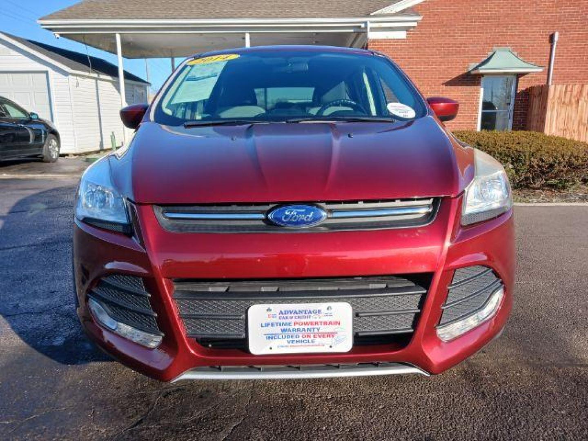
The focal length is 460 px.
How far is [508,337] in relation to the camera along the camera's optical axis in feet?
8.73

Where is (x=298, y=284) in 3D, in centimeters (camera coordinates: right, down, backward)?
(2, 23, -163)

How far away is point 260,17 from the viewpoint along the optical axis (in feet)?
35.3

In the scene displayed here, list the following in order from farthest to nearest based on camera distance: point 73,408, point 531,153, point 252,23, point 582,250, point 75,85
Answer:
point 75,85 → point 252,23 → point 531,153 → point 582,250 → point 73,408

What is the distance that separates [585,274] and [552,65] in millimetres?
10174

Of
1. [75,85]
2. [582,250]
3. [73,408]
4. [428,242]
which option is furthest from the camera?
[75,85]

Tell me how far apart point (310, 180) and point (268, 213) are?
21 cm

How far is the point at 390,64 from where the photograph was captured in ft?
10.2

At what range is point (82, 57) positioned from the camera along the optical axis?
17281 millimetres

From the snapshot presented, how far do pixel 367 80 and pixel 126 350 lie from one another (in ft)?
7.27

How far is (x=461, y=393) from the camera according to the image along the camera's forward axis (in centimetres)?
213

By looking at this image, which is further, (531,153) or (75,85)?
(75,85)

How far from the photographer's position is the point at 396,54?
11.6 metres

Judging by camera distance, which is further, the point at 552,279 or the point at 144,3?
the point at 144,3

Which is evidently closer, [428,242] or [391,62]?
[428,242]

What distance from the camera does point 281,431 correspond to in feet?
6.22

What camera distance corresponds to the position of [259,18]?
35.2ft

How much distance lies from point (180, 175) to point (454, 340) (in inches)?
48.6

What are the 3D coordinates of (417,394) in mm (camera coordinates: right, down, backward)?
(573, 809, -2133)

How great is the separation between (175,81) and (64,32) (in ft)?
33.6

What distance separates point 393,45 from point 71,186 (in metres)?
8.23

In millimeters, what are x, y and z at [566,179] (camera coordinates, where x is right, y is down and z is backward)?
(4050, -616, -6805)

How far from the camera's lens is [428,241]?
1.62 m
